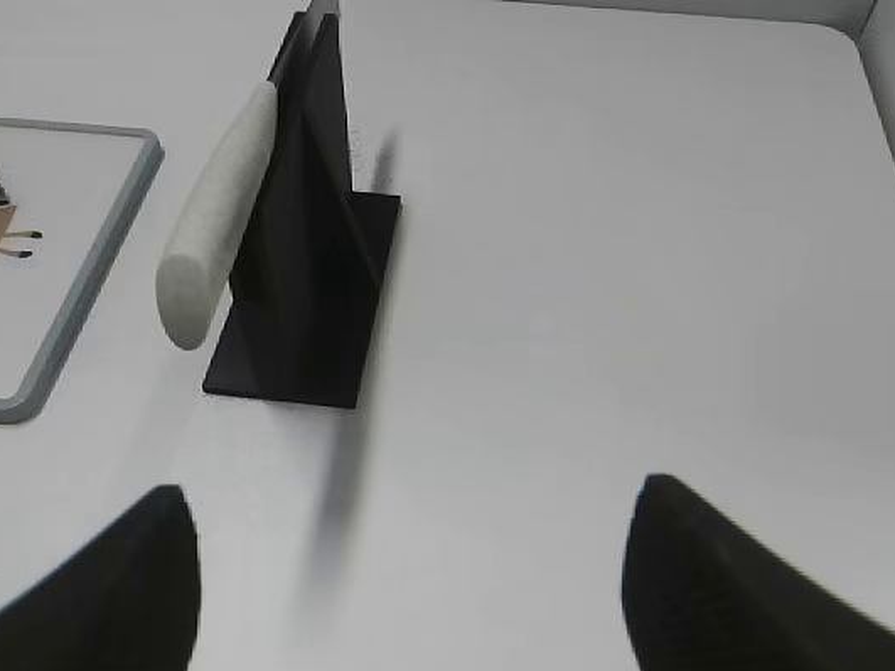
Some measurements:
Q: The knife handle at (206, 240): how far in front of the fingers, along the direction the hand points?
[A] 83 mm
[B] 118 mm
[C] 168 mm
A: C
Q: Give the two-axis move, ignoring depth, that centers the gripper on the knife handle at (206, 240).
[A] right by 66 mm, then up by 0 mm
[B] left by 66 mm, then up by 0 mm
A: B
